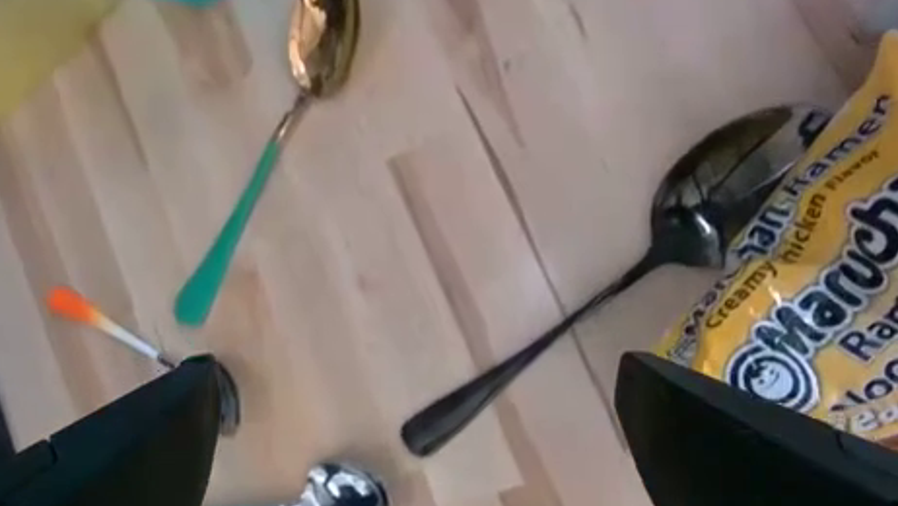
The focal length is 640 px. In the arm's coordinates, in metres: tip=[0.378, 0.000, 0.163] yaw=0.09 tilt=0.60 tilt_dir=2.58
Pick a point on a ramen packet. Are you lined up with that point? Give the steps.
Ramen packet: at (846, 322)
Going straight down, the gripper lands at: (598, 326)
Offset right in the picture ~ 0.074 m
Offset up in the picture ~ 0.007 m
Picture right, in the arm's axes = (cos(yaw), sin(yaw)) = (cos(0.09), sin(0.09)) = (0.996, 0.090)
Picture up, in the arm's axes = (-sin(yaw), cos(yaw)) = (-0.090, 0.996)
Move = offset right * picture right + offset up * picture up = 0.074 * (0.996, 0.090) + 0.007 * (-0.090, 0.996) = (0.073, 0.014) m
New position = tip + move = (0.378, 0.000) + (0.073, 0.014) = (0.451, 0.014) m
Length of the move = sqrt(0.073**2 + 0.014**2) = 0.074 m
Lined up (within 0.02 m)? 0.074 >= 0.02, so no
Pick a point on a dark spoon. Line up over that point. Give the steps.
Dark spoon: at (720, 181)
Going straight down, the gripper lands at: (598, 326)
Offset right in the picture ~ 0.043 m
Offset up in the picture ~ 0.052 m
Picture right, in the arm's axes = (cos(yaw), sin(yaw)) = (cos(0.09), sin(0.09)) = (0.996, 0.090)
Picture up, in the arm's axes = (-sin(yaw), cos(yaw)) = (-0.090, 0.996)
Move = offset right * picture right + offset up * picture up = 0.043 * (0.996, 0.090) + 0.052 * (-0.090, 0.996) = (0.038, 0.056) m
New position = tip + move = (0.378, 0.000) + (0.038, 0.056) = (0.416, 0.056) m
Length of the move = sqrt(0.038**2 + 0.056**2) = 0.068 m
Lined up to begin with (within 0.02 m)? 0.068 >= 0.02, so no
